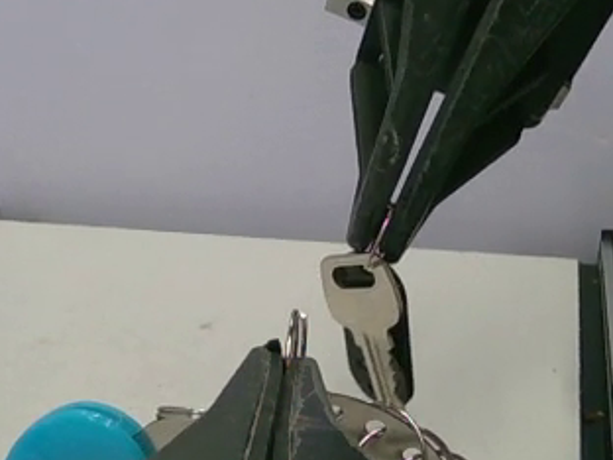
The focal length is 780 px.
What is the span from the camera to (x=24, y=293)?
763mm

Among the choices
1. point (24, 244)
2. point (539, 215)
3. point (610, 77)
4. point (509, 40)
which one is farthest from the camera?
point (24, 244)

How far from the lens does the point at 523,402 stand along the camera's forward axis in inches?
22.15

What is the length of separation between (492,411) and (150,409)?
256mm

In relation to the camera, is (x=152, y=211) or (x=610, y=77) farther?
(x=152, y=211)

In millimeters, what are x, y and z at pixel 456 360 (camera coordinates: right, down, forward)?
(121, 105, 616)

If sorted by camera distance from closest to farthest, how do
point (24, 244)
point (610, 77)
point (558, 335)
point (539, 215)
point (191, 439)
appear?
point (191, 439)
point (558, 335)
point (610, 77)
point (539, 215)
point (24, 244)

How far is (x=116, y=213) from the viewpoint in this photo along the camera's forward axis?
0.957m

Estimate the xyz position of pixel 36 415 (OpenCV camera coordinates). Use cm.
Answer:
(-20.6, 14.2, 58.1)

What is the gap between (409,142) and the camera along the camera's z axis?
0.189 meters

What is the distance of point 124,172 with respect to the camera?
929 mm

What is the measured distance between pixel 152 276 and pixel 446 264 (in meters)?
0.296

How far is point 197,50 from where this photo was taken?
0.839 metres

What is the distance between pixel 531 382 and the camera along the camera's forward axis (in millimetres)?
585

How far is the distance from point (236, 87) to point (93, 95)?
18.0cm

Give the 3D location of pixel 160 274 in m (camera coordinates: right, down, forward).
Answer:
(-0.149, 0.045, 0.786)

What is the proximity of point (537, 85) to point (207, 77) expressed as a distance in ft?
2.162

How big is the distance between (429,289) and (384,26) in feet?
1.718

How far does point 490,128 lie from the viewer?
225 mm

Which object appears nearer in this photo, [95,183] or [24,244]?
[24,244]

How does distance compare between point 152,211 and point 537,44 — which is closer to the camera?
point 537,44

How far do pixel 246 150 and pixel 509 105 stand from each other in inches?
25.81

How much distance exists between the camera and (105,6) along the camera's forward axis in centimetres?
85.1
